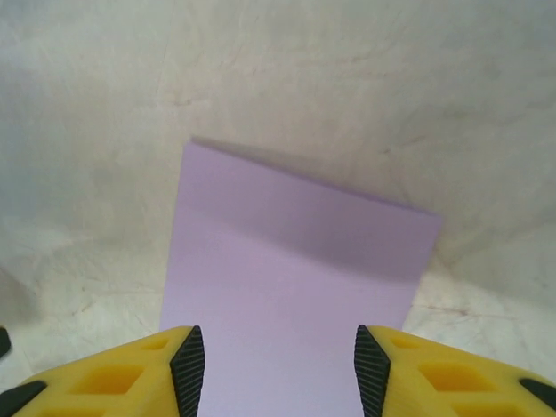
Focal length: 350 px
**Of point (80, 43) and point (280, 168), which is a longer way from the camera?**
Point (80, 43).

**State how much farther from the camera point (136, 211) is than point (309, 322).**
About 0.8 inches.

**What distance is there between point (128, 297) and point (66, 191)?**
About 2.4 inches.

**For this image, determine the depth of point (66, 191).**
About 6.7 inches.

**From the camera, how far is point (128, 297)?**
About 6.5 inches.

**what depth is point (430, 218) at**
About 4.4 inches.

